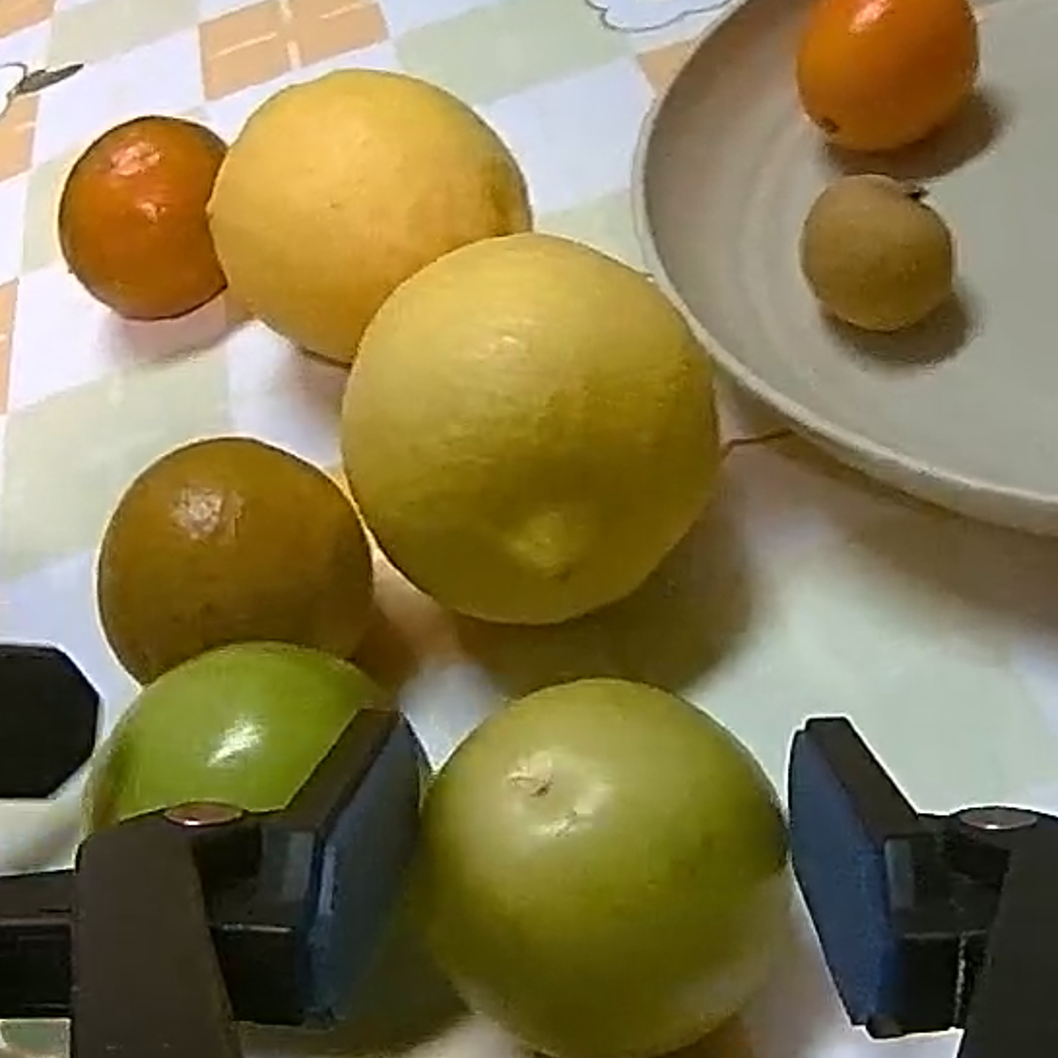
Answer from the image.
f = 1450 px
If the dark orange at pixel (x=136, y=237) and the lemon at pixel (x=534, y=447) were swept leftward together in the camera's view, which of the dark orange at pixel (x=136, y=237) or the lemon would be at the back, liable to be bumped from behind?
A. the lemon
B. the dark orange
A
Going straight to the dark orange at pixel (x=136, y=237) from the lemon, does the wrist move toward the image's left or right side?
A. right
B. left
B
If rows were numbered upward starting from the bottom edge, which of the dark orange at pixel (x=136, y=237) or the lemon would be in a higher-numbered row?
A. the lemon
B. the dark orange
B
If the picture were mirrored top-to-bottom, would the dark orange at pixel (x=136, y=237) then sit nearer the top edge than the lemon?
A. no
B. yes
A
